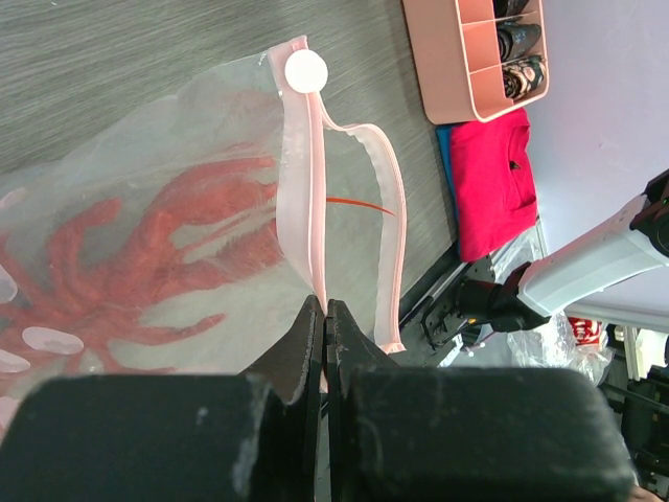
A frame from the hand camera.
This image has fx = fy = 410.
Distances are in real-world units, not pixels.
What is the distance between the point at 475,309 and the point at 415,123, measured point to point?
Around 0.290 metres
What is the Euclidean distance between the point at 79,220 and the point at 632,333?
Around 1.523 metres
need distance the point at 595,300 to the point at 201,227
Around 0.830 metres
I'd like the distance from the camera to the point at 201,227.
Around 0.384 metres
Guess how far the point at 475,309 is from the lens.
Around 0.627 metres
